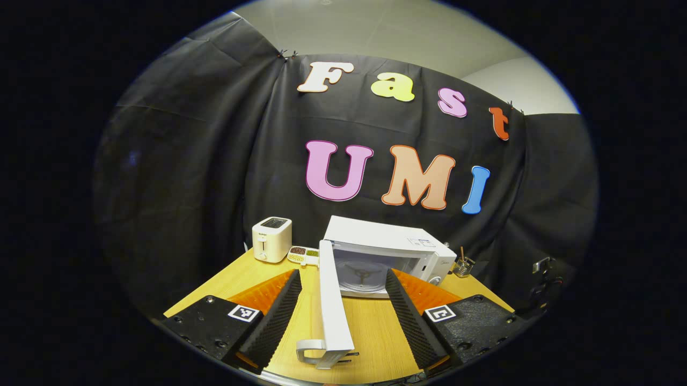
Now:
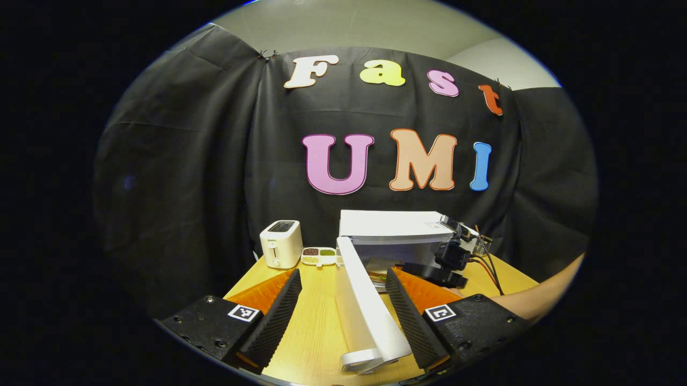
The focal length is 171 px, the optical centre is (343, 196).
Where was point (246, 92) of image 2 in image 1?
[261, 90]
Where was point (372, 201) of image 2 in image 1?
[363, 211]
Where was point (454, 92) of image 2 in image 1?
[462, 113]
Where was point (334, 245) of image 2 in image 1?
[317, 247]
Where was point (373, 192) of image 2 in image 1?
[365, 202]
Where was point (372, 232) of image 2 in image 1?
[356, 241]
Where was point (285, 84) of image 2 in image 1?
[299, 88]
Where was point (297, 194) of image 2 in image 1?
[294, 195]
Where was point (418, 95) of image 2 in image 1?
[424, 113]
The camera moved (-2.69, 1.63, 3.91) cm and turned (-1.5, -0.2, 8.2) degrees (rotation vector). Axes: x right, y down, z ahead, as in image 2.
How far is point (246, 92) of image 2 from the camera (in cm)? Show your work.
Match in image 1: (261, 90)
Lens distortion: too large to triangulate
Depth by eye ≈ 60.0 cm
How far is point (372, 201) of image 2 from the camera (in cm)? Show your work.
Match in image 1: (363, 211)
Lens distortion: small
With the camera's turn undone = (363, 211) rotated by (1.5, 0.2, -8.2) degrees = (365, 203)
Disparity in x = 365 - 372 = -7 px, too small to triangulate
Depth by eye ≈ 74.3 cm
